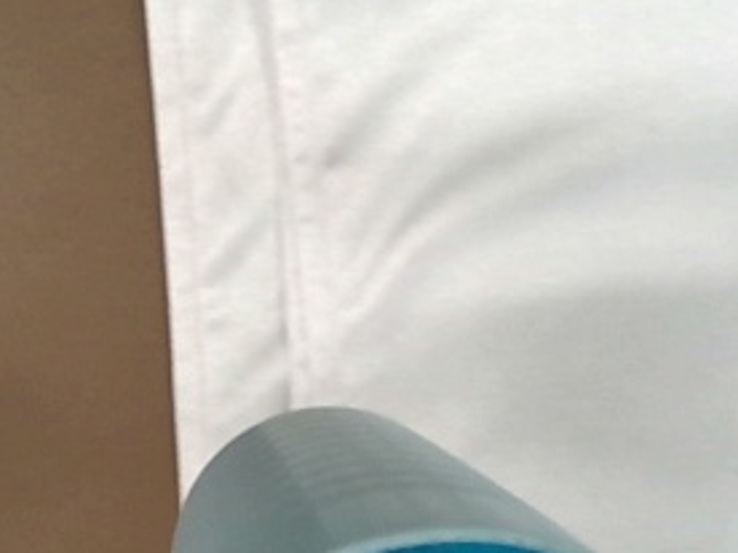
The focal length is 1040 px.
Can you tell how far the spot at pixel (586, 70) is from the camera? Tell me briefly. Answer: About 39.0cm.
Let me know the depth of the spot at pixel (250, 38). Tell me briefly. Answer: Around 36.9cm.
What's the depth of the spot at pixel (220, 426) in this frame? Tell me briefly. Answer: Depth: 38.1cm.
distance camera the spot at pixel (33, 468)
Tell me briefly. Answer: 37.3cm.
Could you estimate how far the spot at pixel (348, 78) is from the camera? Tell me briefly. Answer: About 37.5cm.
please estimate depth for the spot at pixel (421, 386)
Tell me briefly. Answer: Around 39.2cm.
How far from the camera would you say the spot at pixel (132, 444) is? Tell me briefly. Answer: Somewhere near 37.9cm.
